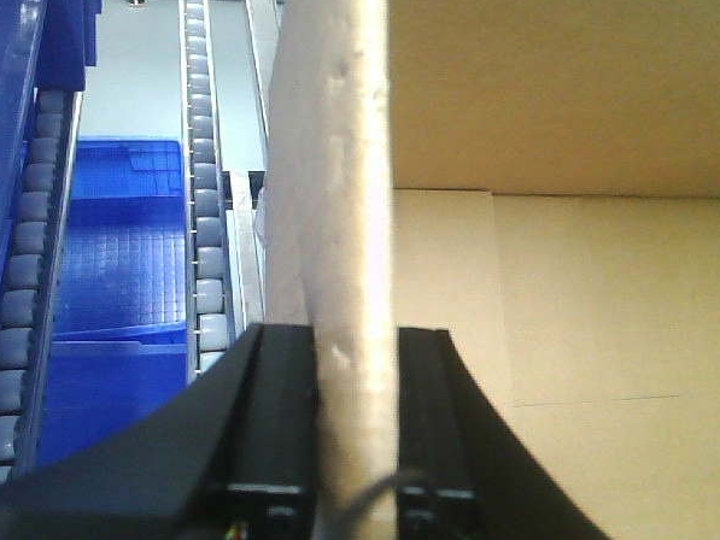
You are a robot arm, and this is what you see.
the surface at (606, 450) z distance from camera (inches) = 13.9
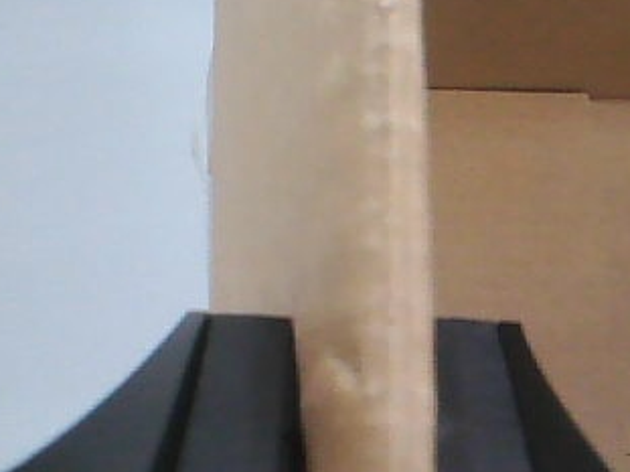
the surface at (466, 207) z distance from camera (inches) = 13.9
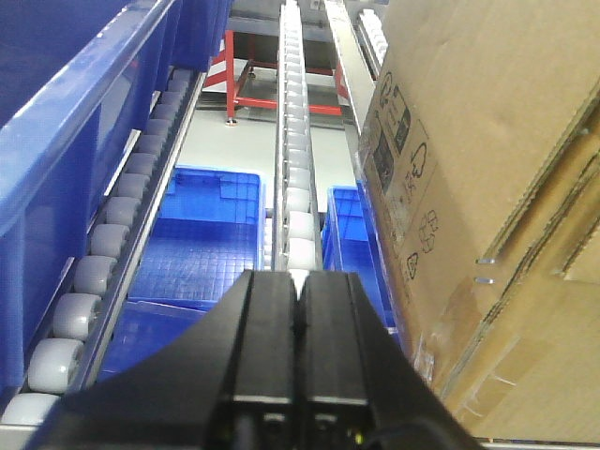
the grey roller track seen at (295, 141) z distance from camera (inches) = 20.3
